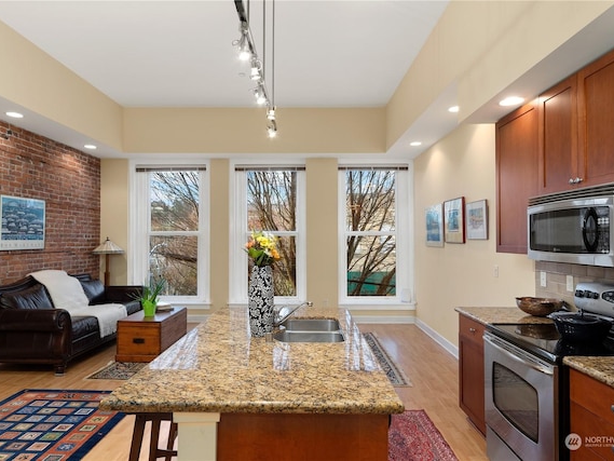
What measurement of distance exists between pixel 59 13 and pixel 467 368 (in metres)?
4.37

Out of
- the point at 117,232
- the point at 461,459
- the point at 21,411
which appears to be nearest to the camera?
the point at 461,459

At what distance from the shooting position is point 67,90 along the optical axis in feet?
14.0

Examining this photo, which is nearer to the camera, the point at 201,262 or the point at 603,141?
the point at 603,141

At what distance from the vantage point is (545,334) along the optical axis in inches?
80.3

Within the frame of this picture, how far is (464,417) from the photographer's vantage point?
2.86m

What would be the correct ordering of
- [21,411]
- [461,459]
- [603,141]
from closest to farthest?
[603,141] → [461,459] → [21,411]

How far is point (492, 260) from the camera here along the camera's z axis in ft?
11.5

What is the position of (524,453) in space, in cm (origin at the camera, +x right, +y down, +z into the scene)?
(107, 110, 188)

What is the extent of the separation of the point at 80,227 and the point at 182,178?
1.64 meters

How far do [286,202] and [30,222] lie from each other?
341 cm

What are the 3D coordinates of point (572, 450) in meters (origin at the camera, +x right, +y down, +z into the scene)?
(1.11, 0.92, 1.60)

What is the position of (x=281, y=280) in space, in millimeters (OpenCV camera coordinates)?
(-421, 802, 6071)

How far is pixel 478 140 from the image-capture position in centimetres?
371

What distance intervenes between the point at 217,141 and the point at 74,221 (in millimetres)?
2323

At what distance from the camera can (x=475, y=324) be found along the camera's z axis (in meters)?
2.54

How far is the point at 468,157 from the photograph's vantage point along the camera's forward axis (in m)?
3.95

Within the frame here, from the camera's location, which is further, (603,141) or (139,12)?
(139,12)

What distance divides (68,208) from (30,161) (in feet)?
2.84

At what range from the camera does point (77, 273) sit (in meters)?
5.31

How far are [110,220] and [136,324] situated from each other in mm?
2631

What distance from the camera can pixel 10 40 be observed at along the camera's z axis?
3448mm

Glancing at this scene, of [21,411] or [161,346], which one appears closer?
[21,411]
